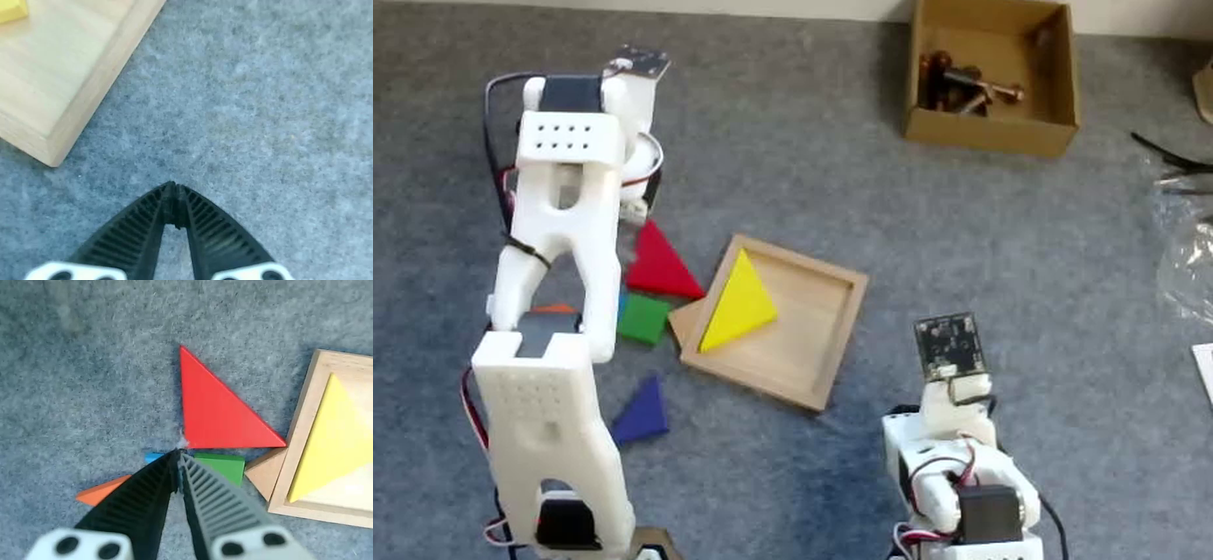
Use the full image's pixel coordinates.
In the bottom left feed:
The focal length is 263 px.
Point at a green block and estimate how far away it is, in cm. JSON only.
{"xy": [224, 465], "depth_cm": 18.0}
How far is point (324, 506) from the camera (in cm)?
19.2
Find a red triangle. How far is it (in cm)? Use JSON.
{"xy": [212, 414], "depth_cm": 16.5}
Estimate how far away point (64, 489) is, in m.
0.21
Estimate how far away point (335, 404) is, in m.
0.16
